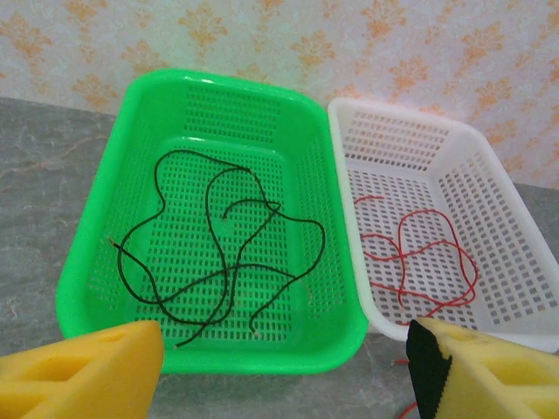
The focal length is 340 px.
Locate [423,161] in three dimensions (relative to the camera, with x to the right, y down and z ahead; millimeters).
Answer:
(251, -82, 580)

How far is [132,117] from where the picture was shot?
1.284ft

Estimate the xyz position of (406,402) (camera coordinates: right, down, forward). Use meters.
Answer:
(0.144, 0.212, 0.374)

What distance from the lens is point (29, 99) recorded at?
49.0 cm

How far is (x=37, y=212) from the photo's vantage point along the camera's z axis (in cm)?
39.6

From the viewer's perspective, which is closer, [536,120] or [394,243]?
[394,243]

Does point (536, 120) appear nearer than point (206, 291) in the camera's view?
No

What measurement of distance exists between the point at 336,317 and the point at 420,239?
0.24 m

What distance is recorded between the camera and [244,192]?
1.579ft

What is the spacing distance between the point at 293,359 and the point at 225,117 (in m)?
0.35

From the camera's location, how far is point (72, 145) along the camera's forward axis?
46.4 centimetres

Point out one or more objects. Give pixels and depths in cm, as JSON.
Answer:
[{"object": "green basket", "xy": [218, 78], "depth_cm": 46.7}]

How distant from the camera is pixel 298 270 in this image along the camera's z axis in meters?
0.43

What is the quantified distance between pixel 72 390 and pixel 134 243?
0.35 meters

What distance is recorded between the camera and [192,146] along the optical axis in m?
0.51

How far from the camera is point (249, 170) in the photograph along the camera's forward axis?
47.1cm

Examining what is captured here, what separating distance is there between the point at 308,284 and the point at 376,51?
0.32m

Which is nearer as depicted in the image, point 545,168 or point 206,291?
point 206,291
